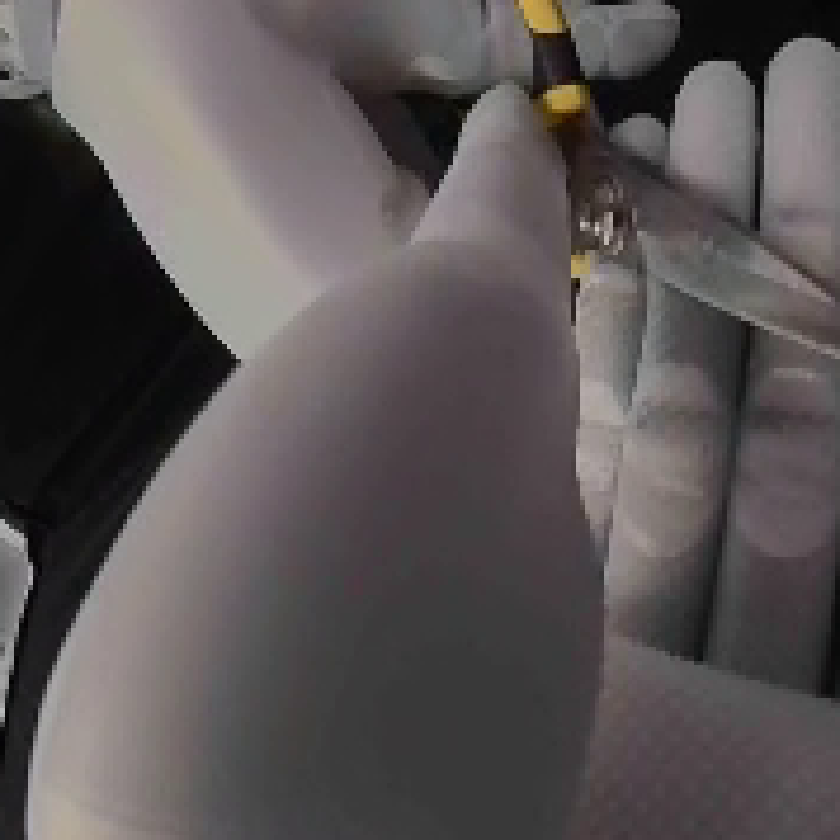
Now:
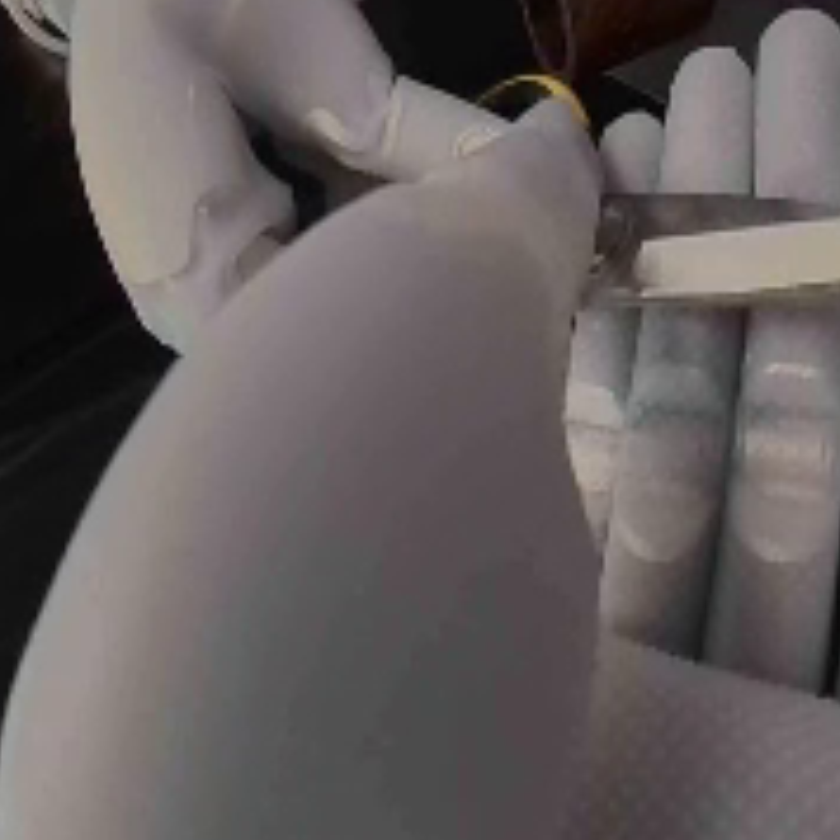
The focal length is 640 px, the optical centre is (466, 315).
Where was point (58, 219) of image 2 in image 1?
[112, 258]
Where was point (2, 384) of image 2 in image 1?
[98, 435]
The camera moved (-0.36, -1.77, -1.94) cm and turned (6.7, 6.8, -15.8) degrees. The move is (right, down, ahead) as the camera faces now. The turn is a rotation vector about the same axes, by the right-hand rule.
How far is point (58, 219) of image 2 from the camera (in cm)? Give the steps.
In image 1: (112, 258)
Lens distortion: too large to triangulate
Estimated depth ≈ 114.7 cm
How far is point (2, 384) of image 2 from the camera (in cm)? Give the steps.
In image 1: (98, 435)
Lens distortion: too large to triangulate
Estimated depth ≈ 122.0 cm
